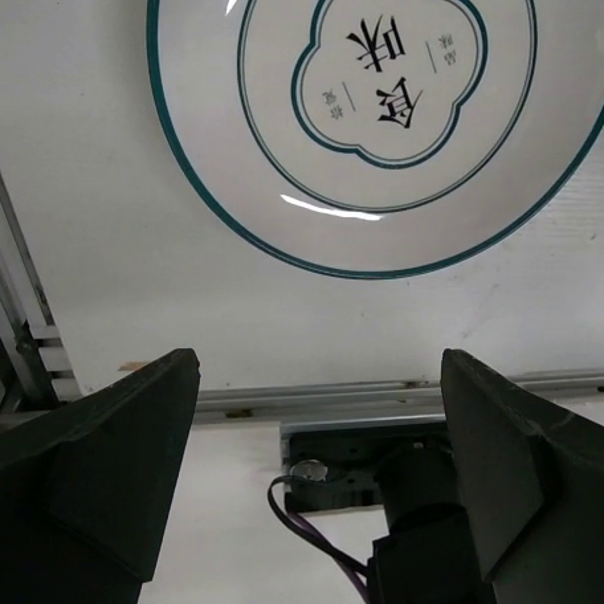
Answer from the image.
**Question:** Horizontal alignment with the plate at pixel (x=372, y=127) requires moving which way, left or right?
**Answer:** Going by the photo, right.

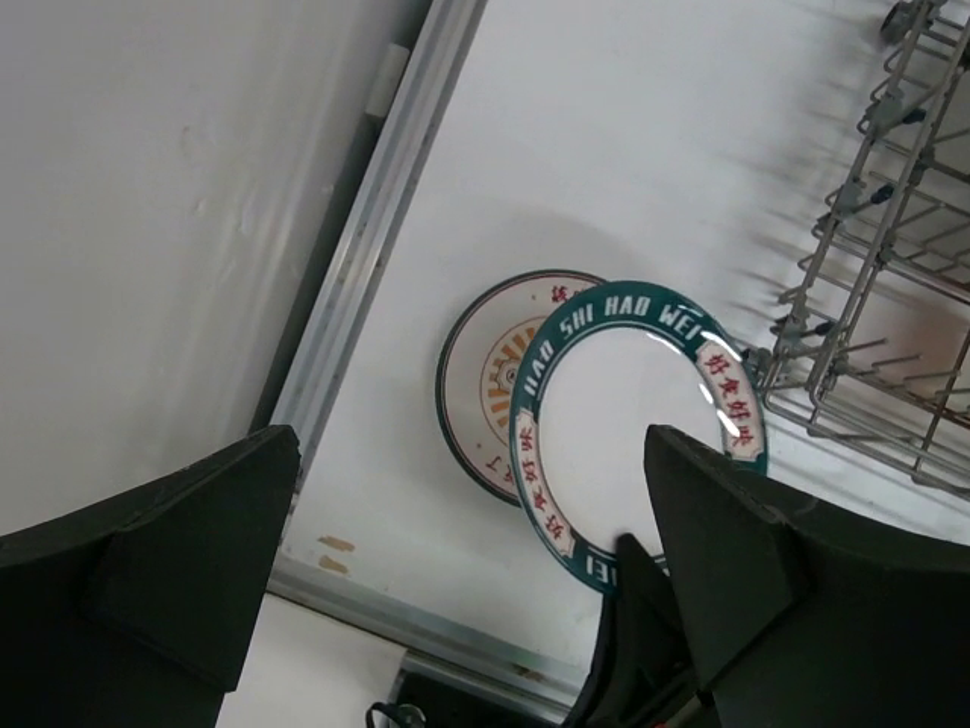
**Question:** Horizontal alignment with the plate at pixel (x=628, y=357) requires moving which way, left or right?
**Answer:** Going by the photo, right.

